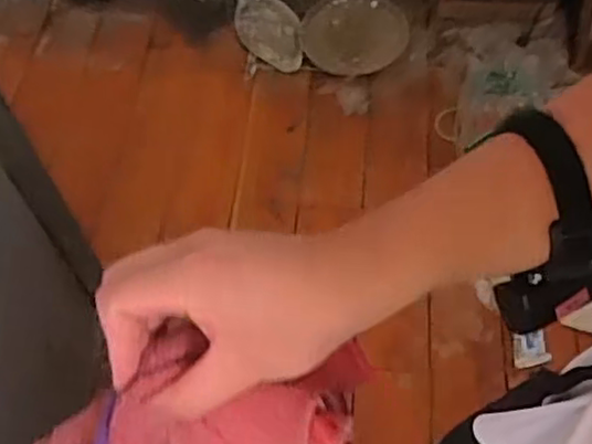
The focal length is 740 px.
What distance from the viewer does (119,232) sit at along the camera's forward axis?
2427 mm

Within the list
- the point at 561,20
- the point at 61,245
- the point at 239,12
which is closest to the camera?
the point at 61,245

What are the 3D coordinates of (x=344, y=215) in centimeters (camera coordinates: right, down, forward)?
(12.6, -1.5, 191.7)

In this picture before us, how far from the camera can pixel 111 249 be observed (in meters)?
2.40

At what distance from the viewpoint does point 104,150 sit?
7.649 feet

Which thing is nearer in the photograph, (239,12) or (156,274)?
(156,274)

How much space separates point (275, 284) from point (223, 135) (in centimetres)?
202.6

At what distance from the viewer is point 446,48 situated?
6.621 feet

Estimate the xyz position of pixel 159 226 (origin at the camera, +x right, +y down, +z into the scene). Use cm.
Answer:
(-43.2, 1.7, 242.4)

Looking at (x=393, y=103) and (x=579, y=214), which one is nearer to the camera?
(x=579, y=214)

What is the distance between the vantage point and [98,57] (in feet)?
7.30

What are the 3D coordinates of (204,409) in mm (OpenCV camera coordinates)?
(-46, 96, 385)

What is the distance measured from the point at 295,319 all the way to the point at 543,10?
1708 millimetres

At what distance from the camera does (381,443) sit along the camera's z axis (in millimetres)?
1415

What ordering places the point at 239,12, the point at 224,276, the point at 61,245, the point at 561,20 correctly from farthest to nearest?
the point at 239,12
the point at 561,20
the point at 61,245
the point at 224,276

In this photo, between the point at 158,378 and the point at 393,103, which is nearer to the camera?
the point at 158,378

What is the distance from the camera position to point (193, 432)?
0.39 metres

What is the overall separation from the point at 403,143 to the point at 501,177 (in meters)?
1.58

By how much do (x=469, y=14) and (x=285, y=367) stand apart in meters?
1.75

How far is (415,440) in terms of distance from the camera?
1.44 m

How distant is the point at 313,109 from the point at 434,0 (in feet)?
1.44

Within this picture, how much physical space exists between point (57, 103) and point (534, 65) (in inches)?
53.71

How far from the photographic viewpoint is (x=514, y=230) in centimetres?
38.8
